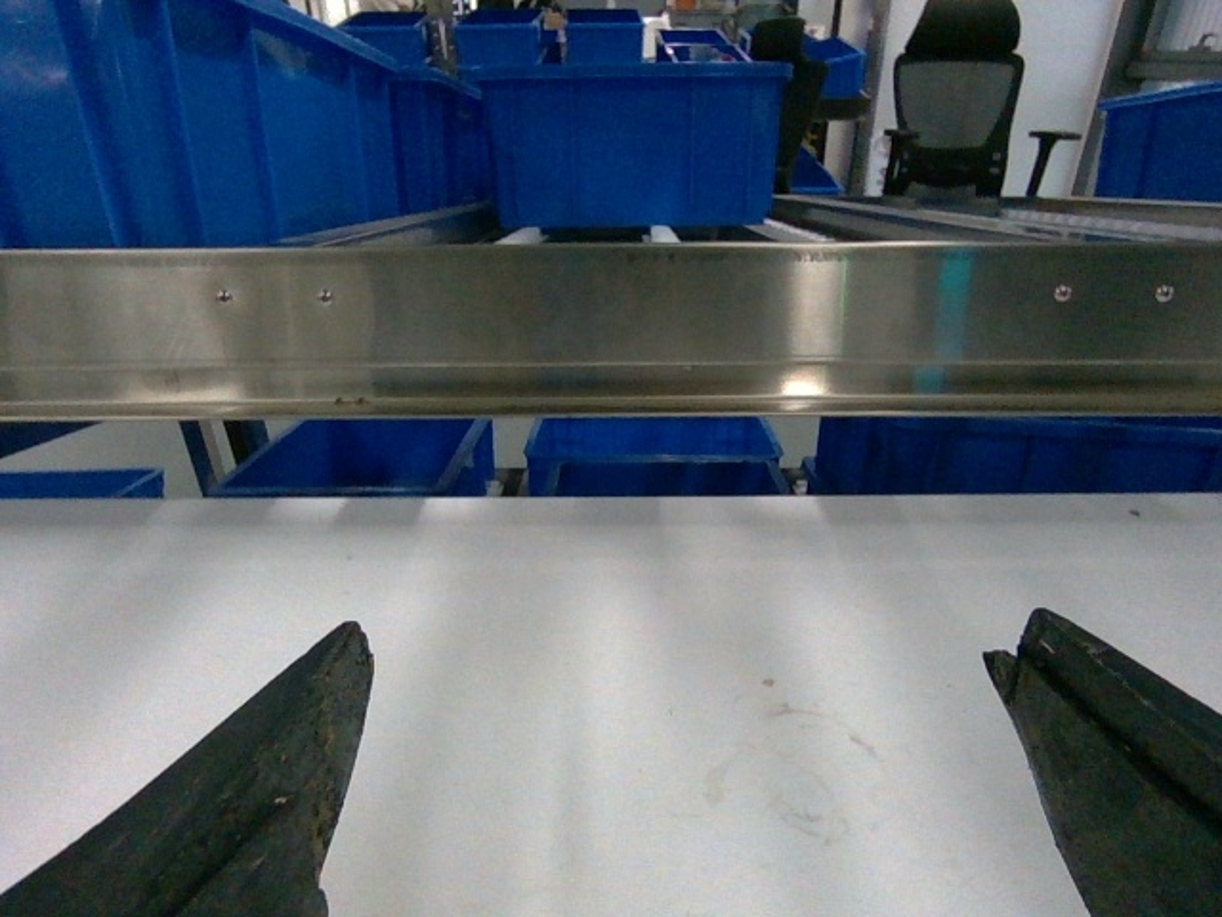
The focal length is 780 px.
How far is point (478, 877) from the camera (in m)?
0.292
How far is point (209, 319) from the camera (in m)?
0.427
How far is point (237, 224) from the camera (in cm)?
50.2
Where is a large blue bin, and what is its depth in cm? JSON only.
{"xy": [1159, 148], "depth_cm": 112.9}
